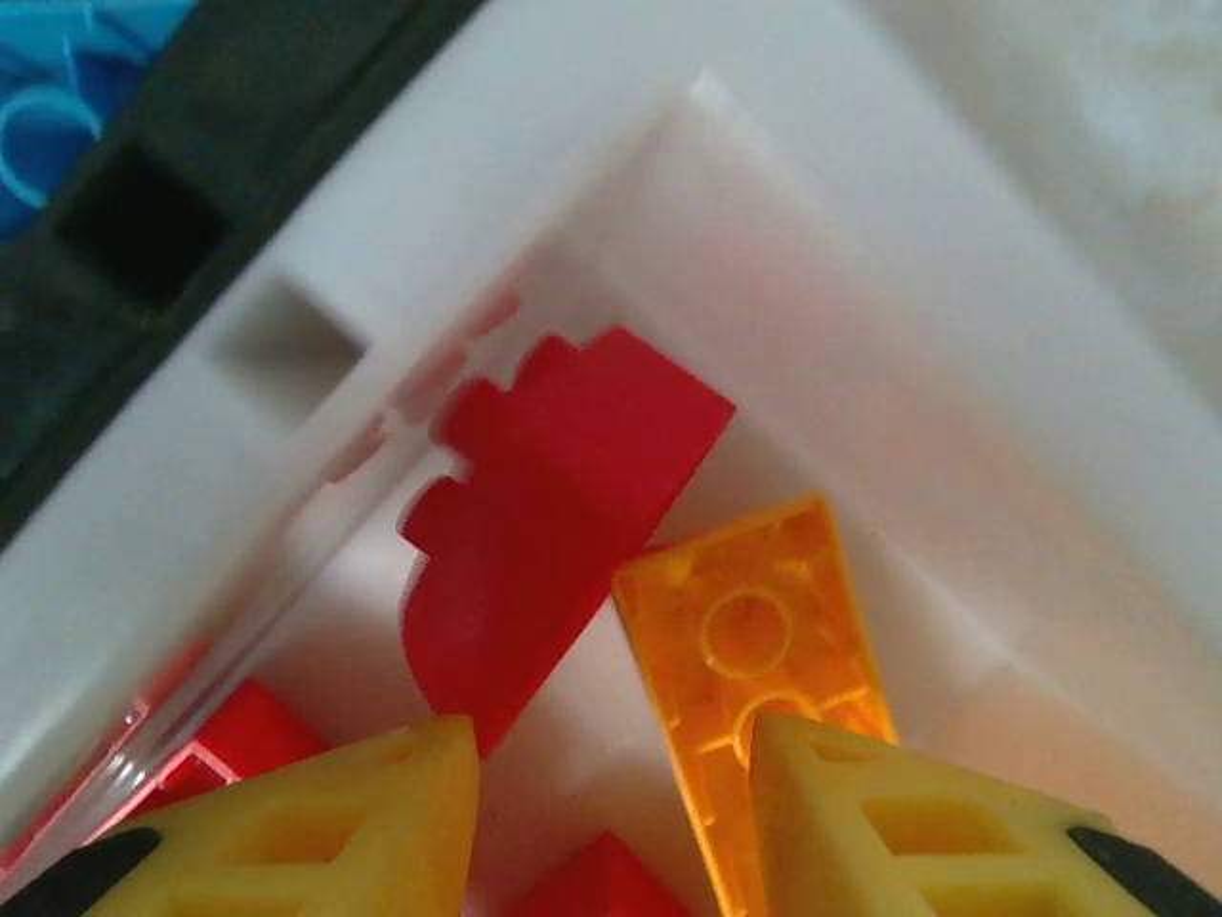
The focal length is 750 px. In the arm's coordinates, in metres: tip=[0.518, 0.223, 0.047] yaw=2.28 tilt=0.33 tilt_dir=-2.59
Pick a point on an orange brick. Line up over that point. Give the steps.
Orange brick: at (764, 612)
Going straight down, the gripper lands at: (603, 655)
Error right in the image ≈ 0.022 m
Error up in the image ≈ 0.013 m
Image right, in the arm's axes = (cos(yaw), sin(yaw)) = (cos(2.28), sin(2.28)) = (-0.651, 0.759)
Image up, in the arm's axes = (-sin(yaw), cos(yaw)) = (-0.759, -0.651)
Move = error right × image right + error up × image up = 0.022 × (-0.651, 0.759) + 0.013 × (-0.759, -0.651) = (-0.024, 0.008) m
New position = tip + move = (0.518, 0.223) + (-0.024, 0.008) = (0.494, 0.231) m
Distance to move = √((-0.024)² + 0.008²) = 0.025 m
Already lined up (within 0.02 m)? 0.025 ≥ 0.02, so no
